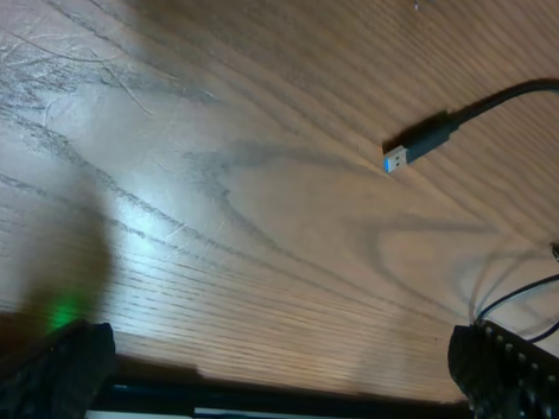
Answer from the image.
the plug at (x=420, y=147) vertical offset from gripper line, tool frame: Up 0.6 centimeters.
the plug at (x=420, y=147) distance along gripper axis: 13.8 centimeters.
L/R of the plug at (x=420, y=147) w.r.t. gripper: Right.
